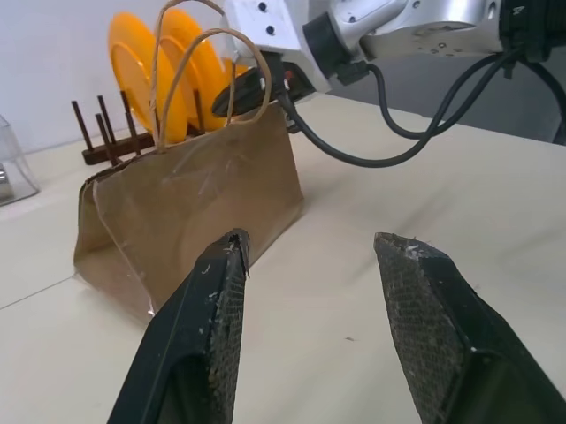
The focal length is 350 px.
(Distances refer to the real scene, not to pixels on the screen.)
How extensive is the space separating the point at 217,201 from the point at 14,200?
13.27 inches

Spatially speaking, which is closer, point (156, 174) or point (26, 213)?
point (156, 174)

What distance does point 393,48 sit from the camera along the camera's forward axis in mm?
281

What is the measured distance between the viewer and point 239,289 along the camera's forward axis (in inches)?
3.17

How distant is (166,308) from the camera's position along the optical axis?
68mm

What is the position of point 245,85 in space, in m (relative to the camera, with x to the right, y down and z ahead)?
(-0.033, -0.111, 0.298)

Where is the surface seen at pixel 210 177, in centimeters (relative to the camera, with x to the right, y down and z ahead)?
(-5.8, -2.9, 27.7)

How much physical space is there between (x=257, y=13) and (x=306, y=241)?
20.3 cm

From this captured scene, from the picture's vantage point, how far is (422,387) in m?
0.07

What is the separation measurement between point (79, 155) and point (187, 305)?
59.9cm

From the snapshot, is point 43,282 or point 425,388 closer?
point 425,388

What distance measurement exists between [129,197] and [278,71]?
0.469 feet

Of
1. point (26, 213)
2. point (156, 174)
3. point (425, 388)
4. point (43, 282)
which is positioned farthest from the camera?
point (26, 213)

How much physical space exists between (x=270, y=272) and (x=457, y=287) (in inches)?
9.84

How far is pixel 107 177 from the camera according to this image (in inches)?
8.31

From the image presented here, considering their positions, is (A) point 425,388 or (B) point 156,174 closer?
(A) point 425,388

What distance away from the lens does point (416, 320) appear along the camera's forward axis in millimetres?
74

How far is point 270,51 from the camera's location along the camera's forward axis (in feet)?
0.85

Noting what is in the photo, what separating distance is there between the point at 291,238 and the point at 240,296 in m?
0.27

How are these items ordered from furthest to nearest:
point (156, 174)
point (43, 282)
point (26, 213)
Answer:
point (26, 213)
point (43, 282)
point (156, 174)

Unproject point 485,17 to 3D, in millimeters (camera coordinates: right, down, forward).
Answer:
(140, -137, 238)

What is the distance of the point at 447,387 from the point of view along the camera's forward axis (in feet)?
0.20

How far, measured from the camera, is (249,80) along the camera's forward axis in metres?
0.29
